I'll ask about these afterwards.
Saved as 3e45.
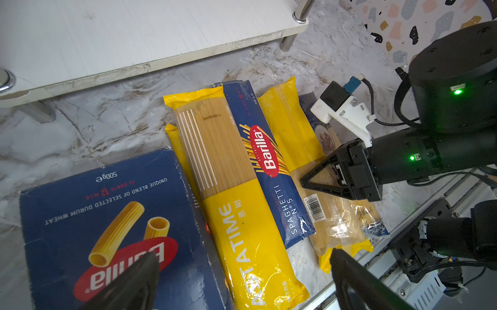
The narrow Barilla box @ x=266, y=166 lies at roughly 26.5 centimeters from the camera.
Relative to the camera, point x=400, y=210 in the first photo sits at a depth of 35.7 centimeters.
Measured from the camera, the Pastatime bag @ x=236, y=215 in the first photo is 21.8 centimeters away.
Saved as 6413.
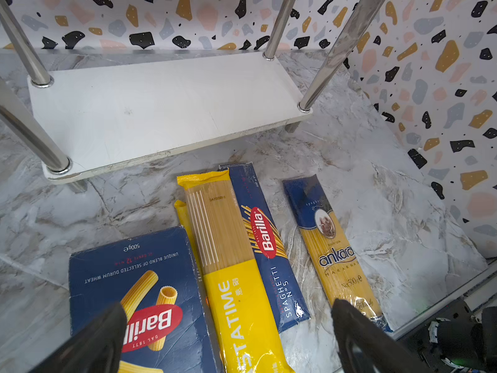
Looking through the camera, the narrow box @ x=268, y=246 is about 33.9 centimeters away.
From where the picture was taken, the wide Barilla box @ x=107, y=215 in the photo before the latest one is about 17.0 centimeters away.
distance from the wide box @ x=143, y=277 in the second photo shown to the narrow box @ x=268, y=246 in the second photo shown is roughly 18.8 centimeters
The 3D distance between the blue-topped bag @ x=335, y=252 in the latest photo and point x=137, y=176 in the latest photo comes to 37.8 centimeters.
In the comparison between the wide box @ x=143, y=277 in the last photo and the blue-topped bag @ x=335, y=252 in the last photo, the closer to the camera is the wide box.
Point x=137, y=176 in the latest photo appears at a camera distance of 36.3 centimeters.
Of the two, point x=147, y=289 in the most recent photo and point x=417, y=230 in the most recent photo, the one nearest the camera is point x=147, y=289 in the most recent photo.
